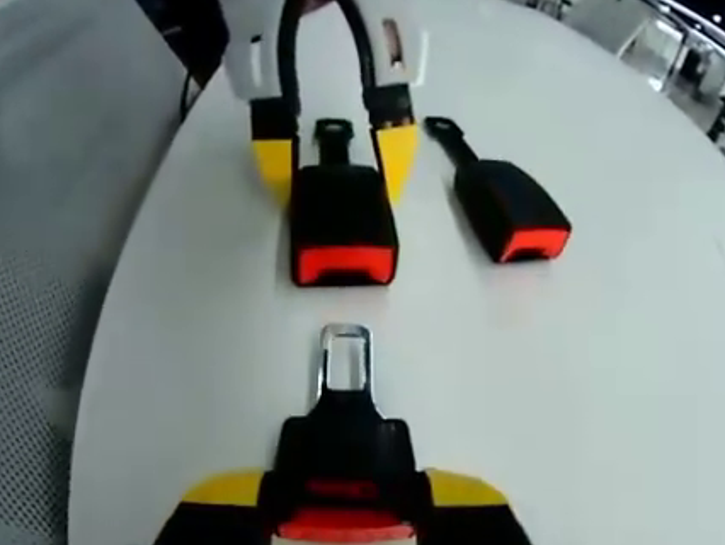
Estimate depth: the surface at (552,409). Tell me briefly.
Estimated at 14.8 cm.
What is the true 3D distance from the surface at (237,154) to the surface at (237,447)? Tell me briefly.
approx 19.9 cm
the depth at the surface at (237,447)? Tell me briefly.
Somewhere near 12.7 cm.
